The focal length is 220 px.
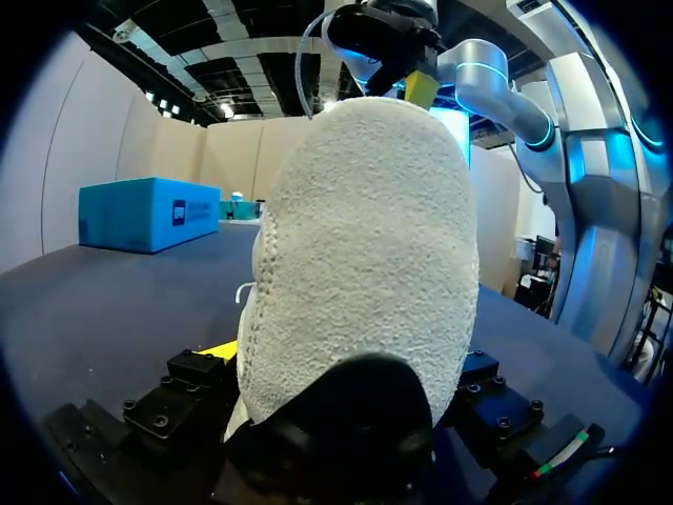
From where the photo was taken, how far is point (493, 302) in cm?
28.0

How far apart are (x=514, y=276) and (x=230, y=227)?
10.098 ft

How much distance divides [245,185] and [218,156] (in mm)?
578

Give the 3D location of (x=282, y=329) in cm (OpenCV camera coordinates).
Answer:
(-1.3, 1.7, 5.1)

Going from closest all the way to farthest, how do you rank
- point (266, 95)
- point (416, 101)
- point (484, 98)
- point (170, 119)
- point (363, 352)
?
point (363, 352), point (416, 101), point (484, 98), point (170, 119), point (266, 95)

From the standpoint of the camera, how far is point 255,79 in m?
3.360

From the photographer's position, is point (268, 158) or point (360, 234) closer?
point (360, 234)

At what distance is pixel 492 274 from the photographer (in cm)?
226.6

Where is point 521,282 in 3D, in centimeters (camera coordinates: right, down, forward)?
(207.7, 27.5, 182.0)

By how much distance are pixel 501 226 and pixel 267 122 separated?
304.5cm

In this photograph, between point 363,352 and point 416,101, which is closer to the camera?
point 363,352

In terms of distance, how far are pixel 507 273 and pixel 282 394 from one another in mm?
3194

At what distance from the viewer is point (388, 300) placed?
0.161ft

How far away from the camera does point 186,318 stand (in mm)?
157

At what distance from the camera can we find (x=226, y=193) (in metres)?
2.318

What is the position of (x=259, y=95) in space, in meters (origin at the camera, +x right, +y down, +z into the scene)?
(-1.734, -3.750, 3.913)

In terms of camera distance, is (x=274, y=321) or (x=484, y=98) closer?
(x=274, y=321)

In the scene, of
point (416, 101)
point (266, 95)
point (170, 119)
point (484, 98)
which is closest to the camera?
point (416, 101)

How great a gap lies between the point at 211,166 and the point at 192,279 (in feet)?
8.739

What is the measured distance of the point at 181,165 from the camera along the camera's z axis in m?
2.001

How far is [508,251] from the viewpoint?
2.211 metres

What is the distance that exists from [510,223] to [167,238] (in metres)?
3.137

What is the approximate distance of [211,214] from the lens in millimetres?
589
